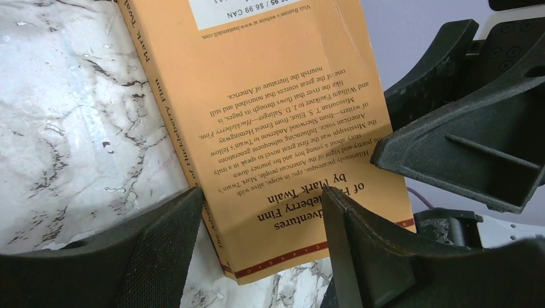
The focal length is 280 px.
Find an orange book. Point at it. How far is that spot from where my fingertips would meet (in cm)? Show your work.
Where the fingertips would meet: at (261, 192), depth ≈ 14.9 cm
Orange book: at (259, 67), depth ≈ 13.9 cm
Ahead = object depth - fingertip depth = 13.9 - 14.9 = -1.0 cm
Right of the fingertips ≈ 0.0 cm
Down from the fingertips ≈ -6.4 cm
Total distance = sqrt(ahead^2 + right^2 + down^2) = sqrt((-1.0)^2 + 0.0^2 + (-6.4)^2) = 6.5 cm
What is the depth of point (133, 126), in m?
0.136
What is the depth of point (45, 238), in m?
0.099
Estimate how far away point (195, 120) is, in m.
0.139
